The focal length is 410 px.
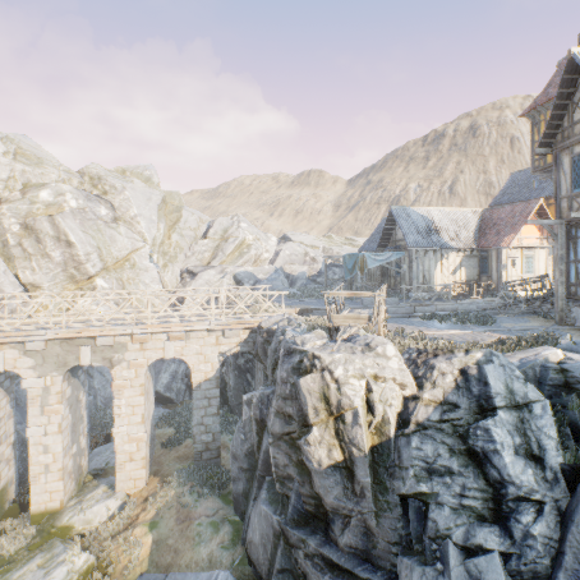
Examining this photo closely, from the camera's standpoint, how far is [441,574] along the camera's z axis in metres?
7.58

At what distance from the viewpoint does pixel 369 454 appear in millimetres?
9392

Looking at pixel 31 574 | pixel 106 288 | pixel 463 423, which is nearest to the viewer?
pixel 463 423

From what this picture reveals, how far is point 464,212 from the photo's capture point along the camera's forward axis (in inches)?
1171

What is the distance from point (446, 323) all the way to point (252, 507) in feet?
31.7

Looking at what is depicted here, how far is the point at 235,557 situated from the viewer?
44.4 feet

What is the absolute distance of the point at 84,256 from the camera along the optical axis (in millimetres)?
31630

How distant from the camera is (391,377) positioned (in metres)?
9.63

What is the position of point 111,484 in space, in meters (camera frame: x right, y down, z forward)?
(-7.53, 8.26, 18.48)

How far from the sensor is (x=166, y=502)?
52.4 ft

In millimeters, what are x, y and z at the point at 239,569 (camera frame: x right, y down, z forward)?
(-1480, 8445, 13059)

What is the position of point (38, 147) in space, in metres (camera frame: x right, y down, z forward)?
(-22.19, -12.76, 37.11)

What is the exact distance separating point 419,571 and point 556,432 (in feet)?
13.1

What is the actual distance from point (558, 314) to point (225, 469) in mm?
14932

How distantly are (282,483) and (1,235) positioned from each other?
2808 centimetres

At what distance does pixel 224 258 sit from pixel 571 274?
1090 inches

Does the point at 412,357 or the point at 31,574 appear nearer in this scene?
the point at 412,357

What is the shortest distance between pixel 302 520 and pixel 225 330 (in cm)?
849

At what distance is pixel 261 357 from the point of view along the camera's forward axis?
1674 centimetres

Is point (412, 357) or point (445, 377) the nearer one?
point (445, 377)

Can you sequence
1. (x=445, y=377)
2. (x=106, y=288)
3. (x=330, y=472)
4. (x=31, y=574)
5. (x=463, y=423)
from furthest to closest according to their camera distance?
1. (x=106, y=288)
2. (x=31, y=574)
3. (x=330, y=472)
4. (x=445, y=377)
5. (x=463, y=423)

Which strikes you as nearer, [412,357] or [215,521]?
[412,357]

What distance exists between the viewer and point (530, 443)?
822cm
